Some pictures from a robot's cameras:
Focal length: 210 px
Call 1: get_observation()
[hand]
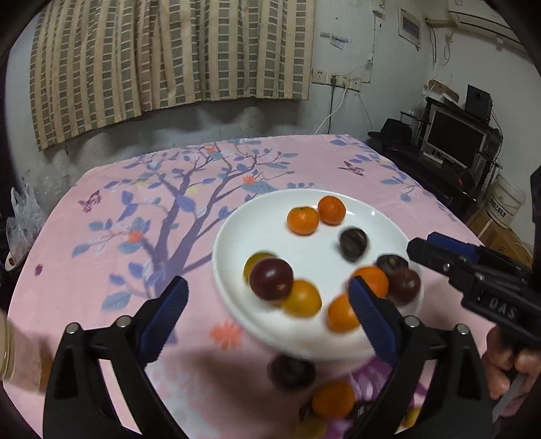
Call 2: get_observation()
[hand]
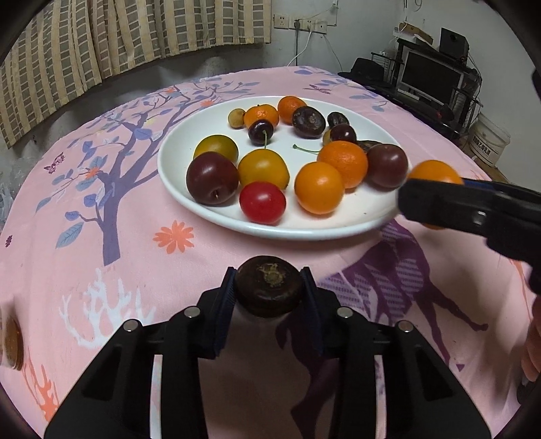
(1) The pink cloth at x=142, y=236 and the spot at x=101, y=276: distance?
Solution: Estimated: 5.1 cm.
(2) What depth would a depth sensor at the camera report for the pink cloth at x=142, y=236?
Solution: I'd estimate 14.7 cm.
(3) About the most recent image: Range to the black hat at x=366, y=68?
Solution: 82.8 cm, roughly.
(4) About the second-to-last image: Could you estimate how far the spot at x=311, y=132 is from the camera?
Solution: About 108.4 cm from the camera.
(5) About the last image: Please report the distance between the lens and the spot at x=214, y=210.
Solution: 14.9 cm, roughly.
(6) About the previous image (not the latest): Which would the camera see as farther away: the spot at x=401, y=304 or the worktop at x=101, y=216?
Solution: The farther one is the worktop at x=101, y=216.
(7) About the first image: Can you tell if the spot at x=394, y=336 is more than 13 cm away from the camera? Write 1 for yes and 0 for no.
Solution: 0
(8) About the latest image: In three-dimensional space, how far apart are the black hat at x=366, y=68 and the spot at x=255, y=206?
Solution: About 123.3 cm.
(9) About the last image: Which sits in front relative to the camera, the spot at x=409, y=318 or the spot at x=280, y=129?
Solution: The spot at x=409, y=318 is nearer the lens.
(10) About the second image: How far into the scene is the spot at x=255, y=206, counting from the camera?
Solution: It's roughly 13.0 cm from the lens.
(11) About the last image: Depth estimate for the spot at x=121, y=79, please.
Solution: 58.5 cm from the camera.
